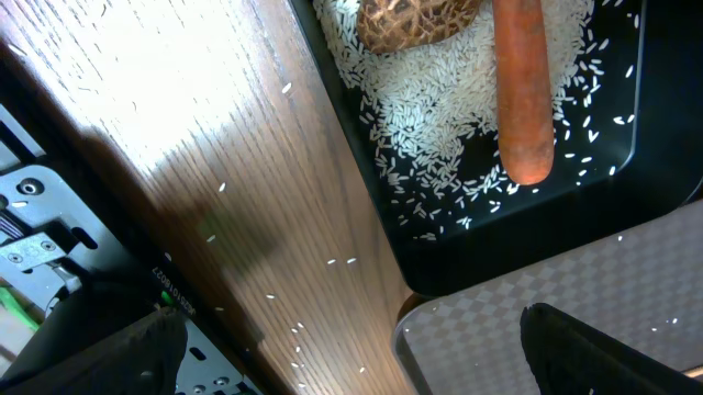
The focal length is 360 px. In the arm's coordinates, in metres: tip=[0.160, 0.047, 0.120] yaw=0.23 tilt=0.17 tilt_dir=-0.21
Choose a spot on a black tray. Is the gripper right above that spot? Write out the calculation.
Black tray: pixel (553, 219)
Going straight down, the gripper lands at: (318, 142)
Offset right in the picture ~ 0.157 m
Offset up in the picture ~ -0.057 m
Picture right, in the arm's axes = (cos(yaw), sin(yaw)) = (cos(0.23), sin(0.23)) = (0.974, 0.228)
Picture up, in the arm's axes = (-sin(yaw), cos(yaw)) = (-0.228, 0.974)
Move = offset right * picture right + offset up * picture up = 0.157 * (0.974, 0.228) + (-0.057) * (-0.228, 0.974) = (0.166, -0.020) m
New position = tip + move = (0.160, 0.047) + (0.166, -0.020) = (0.326, 0.027) m
Distance to move = sqrt(0.166**2 + (-0.020)**2) = 0.167 m
Lined up (within 0.02 m)? 0.167 >= 0.02, so no
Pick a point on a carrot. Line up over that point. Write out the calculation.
Carrot: pixel (525, 135)
Going straight down, the gripper lands at: (318, 142)
Offset right in the picture ~ 0.108 m
Offset up in the picture ~ 0.011 m
Picture right, in the arm's axes = (cos(yaw), sin(yaw)) = (cos(0.23), sin(0.23)) = (0.974, 0.228)
Picture up, in the arm's axes = (-sin(yaw), cos(yaw)) = (-0.228, 0.974)
Move = offset right * picture right + offset up * picture up = 0.108 * (0.974, 0.228) + 0.011 * (-0.228, 0.974) = (0.103, 0.035) m
New position = tip + move = (0.160, 0.047) + (0.103, 0.035) = (0.263, 0.082) m
Distance to move = sqrt(0.103**2 + 0.035**2) = 0.109 m
Already lined up (within 0.02 m)? 0.109 >= 0.02, so no
